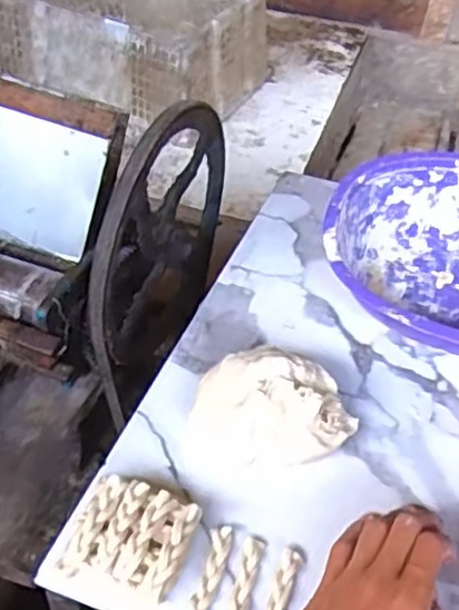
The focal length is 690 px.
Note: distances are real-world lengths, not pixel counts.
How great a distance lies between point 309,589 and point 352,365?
0.191 m

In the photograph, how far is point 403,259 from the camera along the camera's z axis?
638 mm

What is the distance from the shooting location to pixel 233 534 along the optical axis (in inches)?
17.40

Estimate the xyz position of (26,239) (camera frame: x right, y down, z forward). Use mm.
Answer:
(-192, -62, 668)

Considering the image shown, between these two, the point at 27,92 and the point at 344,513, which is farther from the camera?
the point at 27,92

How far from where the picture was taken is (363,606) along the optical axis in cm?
37.4

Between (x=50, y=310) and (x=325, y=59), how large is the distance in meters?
1.096

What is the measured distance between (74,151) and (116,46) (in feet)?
1.974

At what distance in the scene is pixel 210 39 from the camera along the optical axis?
1162 millimetres

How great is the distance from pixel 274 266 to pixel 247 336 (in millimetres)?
92

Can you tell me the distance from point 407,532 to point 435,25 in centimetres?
148.1

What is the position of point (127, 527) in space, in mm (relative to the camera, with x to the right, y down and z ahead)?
(-61, 134, 422)

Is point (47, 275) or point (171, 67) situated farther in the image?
point (171, 67)

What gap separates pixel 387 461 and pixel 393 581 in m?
0.117

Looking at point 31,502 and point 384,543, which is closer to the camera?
point 384,543

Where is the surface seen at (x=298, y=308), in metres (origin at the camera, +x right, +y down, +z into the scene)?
(0.060, 0.003, 0.603)

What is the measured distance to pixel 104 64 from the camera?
3.885 ft

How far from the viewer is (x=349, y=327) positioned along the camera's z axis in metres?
0.585

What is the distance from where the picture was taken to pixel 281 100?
1313 mm

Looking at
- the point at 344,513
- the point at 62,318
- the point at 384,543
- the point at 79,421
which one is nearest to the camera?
the point at 384,543

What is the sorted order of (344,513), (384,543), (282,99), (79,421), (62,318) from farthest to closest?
(282,99), (79,421), (62,318), (344,513), (384,543)

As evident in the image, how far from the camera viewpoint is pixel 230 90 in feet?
4.189

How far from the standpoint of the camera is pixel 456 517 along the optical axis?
0.459 metres
